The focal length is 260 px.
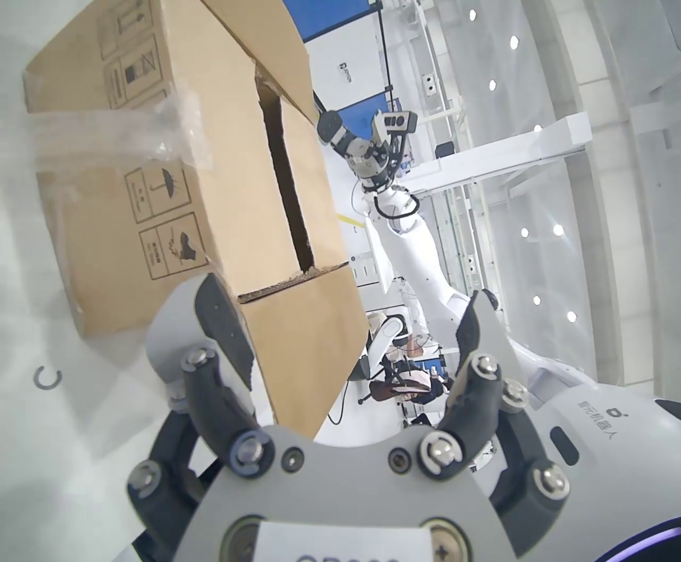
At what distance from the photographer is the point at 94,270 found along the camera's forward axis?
179 mm

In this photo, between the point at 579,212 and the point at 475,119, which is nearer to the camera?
the point at 579,212

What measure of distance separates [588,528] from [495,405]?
37.8 centimetres

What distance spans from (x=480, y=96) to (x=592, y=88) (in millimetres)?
2114

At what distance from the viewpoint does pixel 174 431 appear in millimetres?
74

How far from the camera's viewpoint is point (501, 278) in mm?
6028

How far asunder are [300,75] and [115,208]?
0.340 m

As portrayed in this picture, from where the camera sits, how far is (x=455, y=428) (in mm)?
65

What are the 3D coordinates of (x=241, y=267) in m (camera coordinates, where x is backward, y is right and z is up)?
(-0.170, -0.072, 0.009)

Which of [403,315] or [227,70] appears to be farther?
[403,315]

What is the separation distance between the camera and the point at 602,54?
136.30 inches

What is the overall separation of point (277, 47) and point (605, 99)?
20.039 ft

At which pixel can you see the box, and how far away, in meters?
[107,240], 0.171 meters

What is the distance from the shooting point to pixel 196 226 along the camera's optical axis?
0.504 ft

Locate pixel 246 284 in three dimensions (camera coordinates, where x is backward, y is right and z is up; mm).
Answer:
(-171, -68, -3)

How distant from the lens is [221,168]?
169 mm

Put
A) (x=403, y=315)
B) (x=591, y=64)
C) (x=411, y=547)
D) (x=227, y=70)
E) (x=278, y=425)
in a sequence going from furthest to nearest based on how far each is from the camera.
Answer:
(x=591, y=64), (x=403, y=315), (x=227, y=70), (x=278, y=425), (x=411, y=547)

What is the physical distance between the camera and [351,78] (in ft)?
10.237
